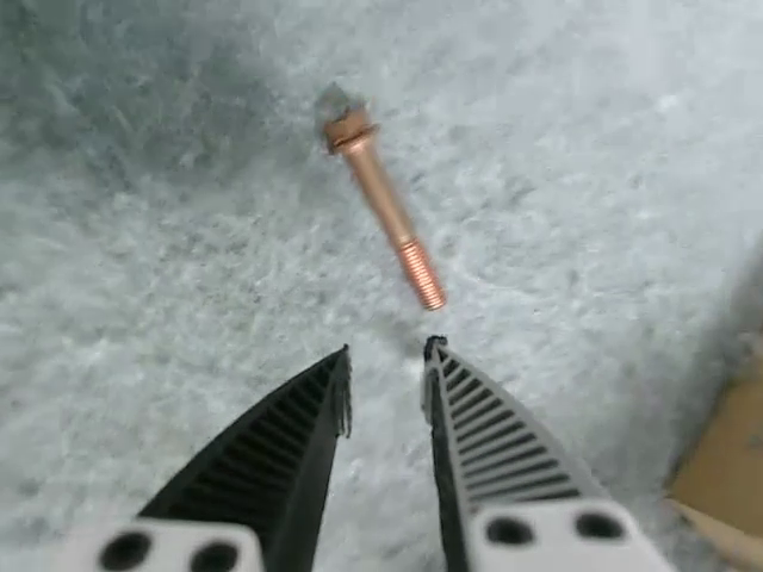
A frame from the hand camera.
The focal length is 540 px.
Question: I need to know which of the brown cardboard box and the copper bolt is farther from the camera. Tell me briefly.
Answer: The brown cardboard box is farther.

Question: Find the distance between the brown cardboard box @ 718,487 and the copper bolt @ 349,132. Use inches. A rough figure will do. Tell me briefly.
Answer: roughly 8 inches

